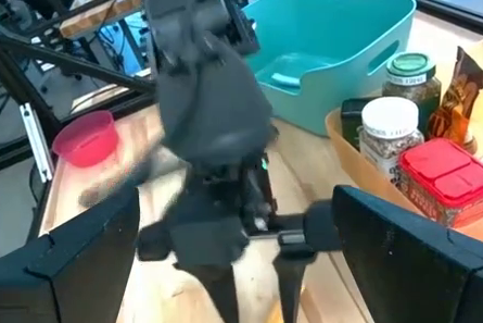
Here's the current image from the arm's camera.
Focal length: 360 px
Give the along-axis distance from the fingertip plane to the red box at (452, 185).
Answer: 14.2 cm
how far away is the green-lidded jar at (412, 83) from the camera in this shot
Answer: 34.4 cm
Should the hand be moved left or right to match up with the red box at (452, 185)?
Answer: right
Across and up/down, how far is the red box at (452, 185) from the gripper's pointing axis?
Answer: 17.2 cm to the right, then 6.6 cm down
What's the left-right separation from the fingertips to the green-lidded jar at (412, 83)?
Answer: 18.8 cm to the right
